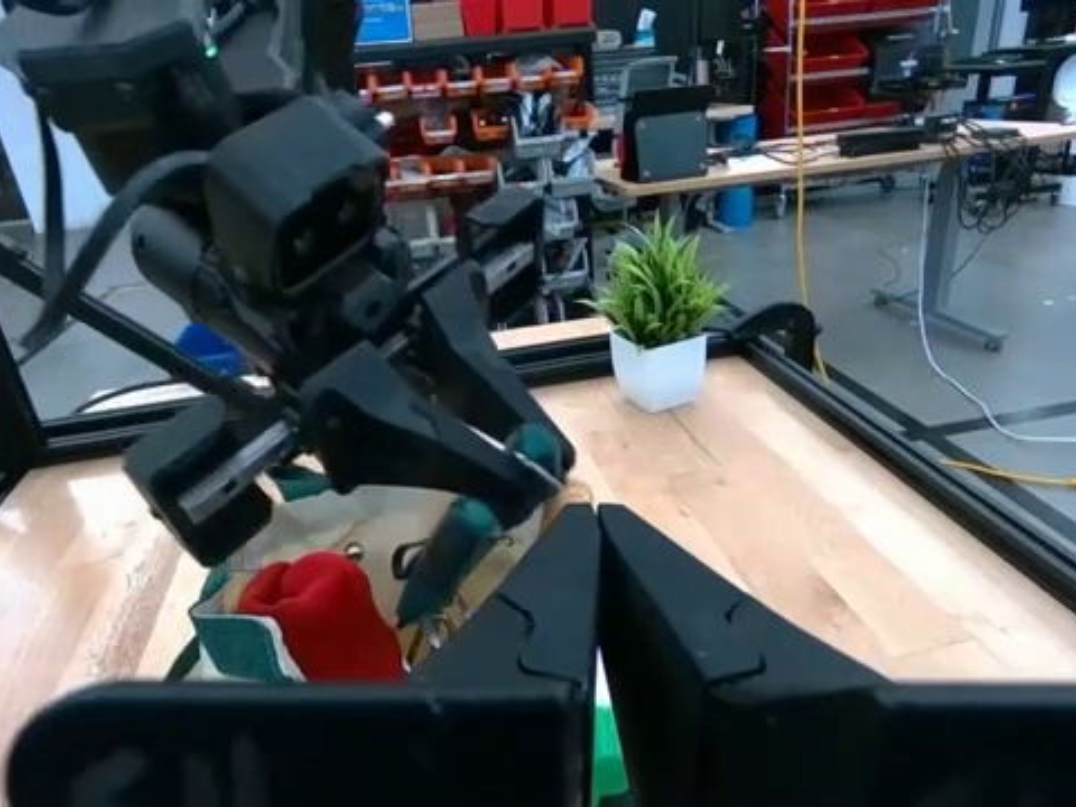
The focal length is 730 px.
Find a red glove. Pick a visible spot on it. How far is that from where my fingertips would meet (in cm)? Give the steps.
Where the fingertips would meet: at (590, 530), depth ≈ 10.9 cm
Red glove: at (308, 592), depth ≈ 27.3 cm
Ahead = object depth - fingertip depth = 27.3 - 10.9 = 16.4 cm
Right of the fingertips ≈ -9.0 cm
Down from the fingertips ≈ 5.2 cm
Straight-line distance = √(ahead² + right² + down²) = √(16.4² + (-9.0)² + 5.2²) = 19.4 cm
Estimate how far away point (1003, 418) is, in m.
2.323
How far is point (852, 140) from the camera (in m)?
2.477
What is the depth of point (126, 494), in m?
0.630
